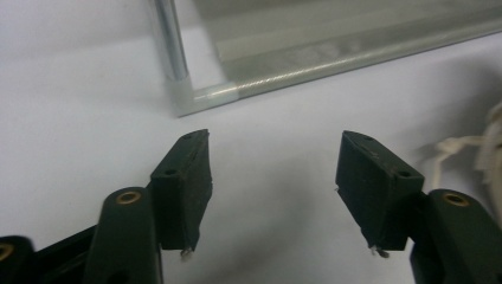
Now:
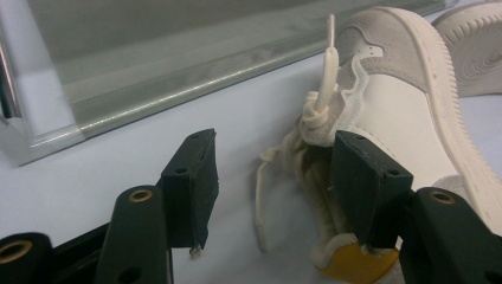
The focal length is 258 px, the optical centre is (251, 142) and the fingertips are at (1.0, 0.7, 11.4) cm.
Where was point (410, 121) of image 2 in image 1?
out of view
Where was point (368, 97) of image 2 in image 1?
out of view
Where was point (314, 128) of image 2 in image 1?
out of view
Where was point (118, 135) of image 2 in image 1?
[271, 99]
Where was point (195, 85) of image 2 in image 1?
[348, 57]
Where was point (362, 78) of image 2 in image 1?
out of view
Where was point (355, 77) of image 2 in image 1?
out of view
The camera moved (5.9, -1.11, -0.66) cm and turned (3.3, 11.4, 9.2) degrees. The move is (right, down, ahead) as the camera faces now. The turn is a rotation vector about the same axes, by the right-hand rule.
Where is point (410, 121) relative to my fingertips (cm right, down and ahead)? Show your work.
In image 1: out of view, so can't triangulate
Depth by eye: about 10.7 cm
Right of the camera = (x - centre x) * depth / focal length = (410 - 251) * 10.7 / 258 = 6.6 cm
Down from the camera = (y - centre y) * depth / focal length = (121 - 142) * 10.7 / 258 = -0.9 cm
Offset = (right, down, depth) - fingertips = (6.6, -0.9, 10.7) - (1.0, 0.7, 11.4) = (5.6, -1.6, -0.7) cm
Between the fingers? no
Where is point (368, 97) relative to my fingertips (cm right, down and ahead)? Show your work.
In image 1: out of view, so can't triangulate
Depth by eye: about 11.5 cm
Right of the camera = (x - centre x) * depth / focal length = (368 - 251) * 11.5 / 258 = 5.2 cm
Down from the camera = (y - centre y) * depth / focal length = (97 - 142) * 11.5 / 258 = -2.0 cm
Offset = (right, down, depth) - fingertips = (5.2, -2.0, 11.5) - (1.0, 0.7, 11.4) = (4.2, -2.7, 0.1) cm
Between the fingers? no
